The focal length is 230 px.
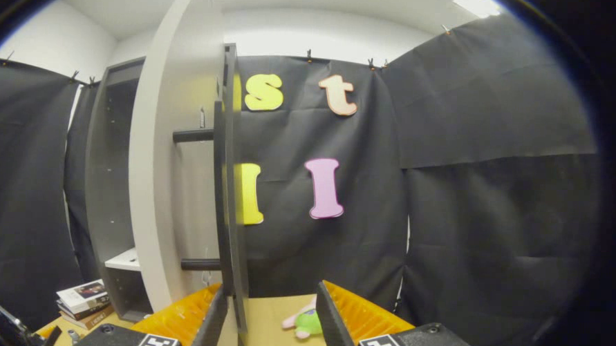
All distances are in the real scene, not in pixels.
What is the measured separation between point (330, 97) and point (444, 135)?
62.4cm

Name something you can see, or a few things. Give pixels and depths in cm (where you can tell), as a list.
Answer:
- plush toy (303,321): 58.4 cm
- door (165,175)

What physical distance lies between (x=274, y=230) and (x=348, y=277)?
52.3cm

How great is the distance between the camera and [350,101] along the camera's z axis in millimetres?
1158

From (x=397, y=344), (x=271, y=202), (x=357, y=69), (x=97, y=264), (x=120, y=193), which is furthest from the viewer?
(x=357, y=69)

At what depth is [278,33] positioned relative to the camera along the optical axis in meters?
1.18

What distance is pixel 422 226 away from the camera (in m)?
1.05

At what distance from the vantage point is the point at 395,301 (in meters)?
1.13

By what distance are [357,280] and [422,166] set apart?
783mm

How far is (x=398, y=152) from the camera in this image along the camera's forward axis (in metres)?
1.18

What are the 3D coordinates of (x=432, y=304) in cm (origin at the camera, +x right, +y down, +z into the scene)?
(73.1, 75.9, 86.8)

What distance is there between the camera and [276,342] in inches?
20.16

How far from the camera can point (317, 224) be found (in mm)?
1062

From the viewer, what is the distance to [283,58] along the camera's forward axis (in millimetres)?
1144

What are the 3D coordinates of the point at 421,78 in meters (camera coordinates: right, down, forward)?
(0.608, -0.572, 0.955)

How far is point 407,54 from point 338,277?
4.762 feet

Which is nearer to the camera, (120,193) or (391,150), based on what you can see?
(120,193)
